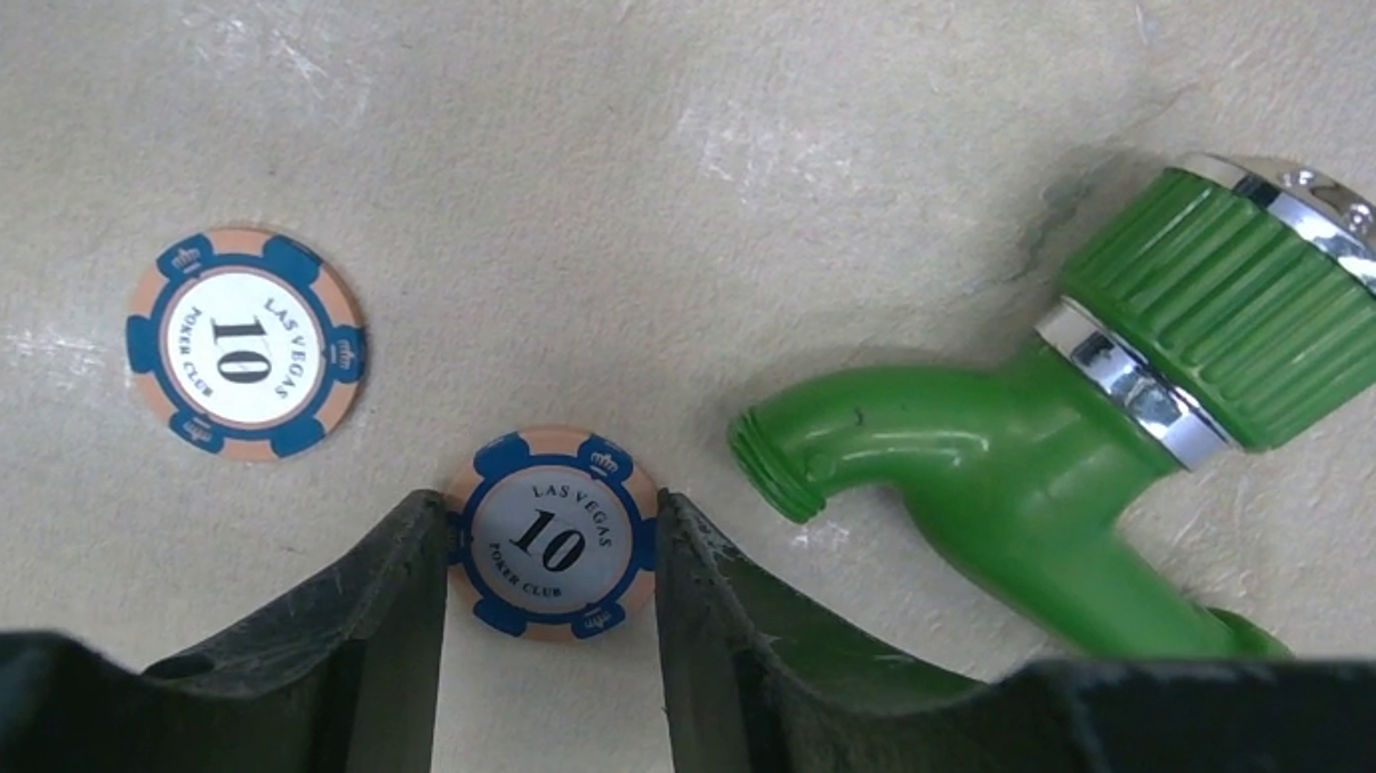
1. Give me the depth of the poker chip located at [246, 336]. I need it in metres. Format: JSON
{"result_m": 0.145}
2. 0.074 meters of clearance, enough for the poker chip located at [246, 336]? Format: JSON
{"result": true}
3. For the log: distance between the poker chip located at [246, 336] and the green toy faucet located at [1217, 334] in metres? Format: JSON
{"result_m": 0.141}
